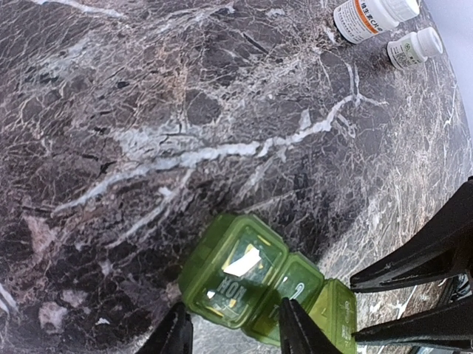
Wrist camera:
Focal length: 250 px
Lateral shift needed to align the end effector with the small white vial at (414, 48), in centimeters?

right 15 cm

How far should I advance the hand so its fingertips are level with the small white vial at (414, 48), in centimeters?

13 cm

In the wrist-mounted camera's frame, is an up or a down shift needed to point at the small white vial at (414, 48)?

up

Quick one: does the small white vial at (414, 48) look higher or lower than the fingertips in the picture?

higher

